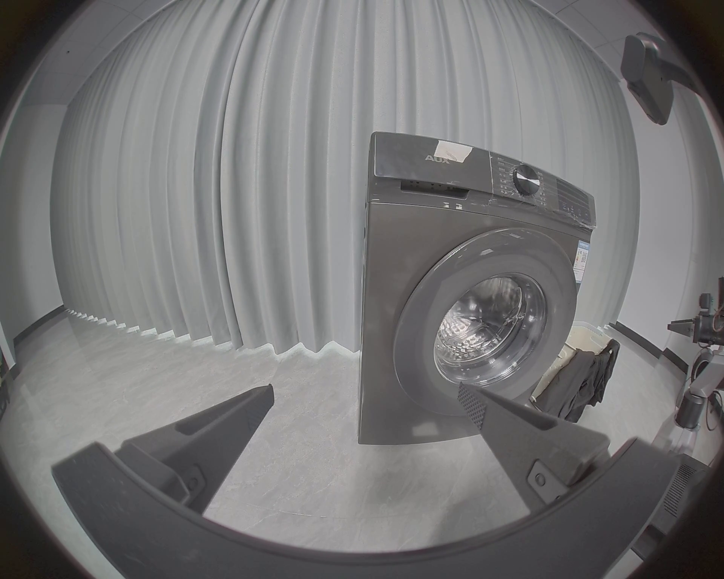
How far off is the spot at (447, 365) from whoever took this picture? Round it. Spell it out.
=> forty-eight centimetres
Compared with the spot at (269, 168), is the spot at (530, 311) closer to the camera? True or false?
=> true
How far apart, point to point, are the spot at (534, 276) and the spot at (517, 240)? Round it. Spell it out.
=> ten centimetres
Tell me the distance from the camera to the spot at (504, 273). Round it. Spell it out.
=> thirty-four centimetres
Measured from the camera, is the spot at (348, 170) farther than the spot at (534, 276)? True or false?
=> true
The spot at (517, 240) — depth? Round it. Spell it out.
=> thirty centimetres
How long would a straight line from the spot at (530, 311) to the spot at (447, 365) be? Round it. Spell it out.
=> twenty-six centimetres
